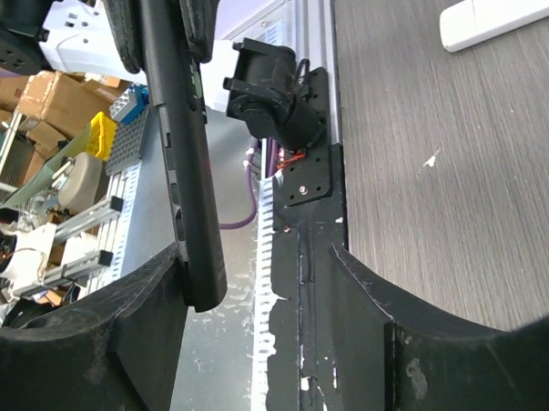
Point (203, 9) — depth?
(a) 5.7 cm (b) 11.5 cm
(b) 11.5 cm
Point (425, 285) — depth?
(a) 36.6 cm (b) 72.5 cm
(a) 36.6 cm
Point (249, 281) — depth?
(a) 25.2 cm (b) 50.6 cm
(b) 50.6 cm
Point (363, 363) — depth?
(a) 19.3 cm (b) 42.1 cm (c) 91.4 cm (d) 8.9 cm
(d) 8.9 cm
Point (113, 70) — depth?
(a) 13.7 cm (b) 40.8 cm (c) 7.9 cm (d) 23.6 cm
(b) 40.8 cm
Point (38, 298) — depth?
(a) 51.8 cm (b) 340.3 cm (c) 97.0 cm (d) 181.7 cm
(c) 97.0 cm
